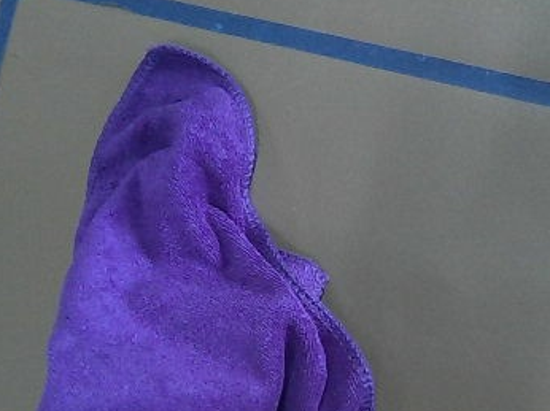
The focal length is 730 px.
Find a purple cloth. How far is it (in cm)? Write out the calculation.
Position in the image: (207, 391)
Edge pixels: (54, 326), (340, 326)
Size in the image = 340 − 54 = 286 px
Real size ≈ 11.6 cm
Depth = focal length × real size ÷ size in the image = 730 × 11.6 ÷ 286 = 29.6 cm
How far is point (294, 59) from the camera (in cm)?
33.4
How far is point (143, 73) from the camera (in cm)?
34.4
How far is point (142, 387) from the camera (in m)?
0.265
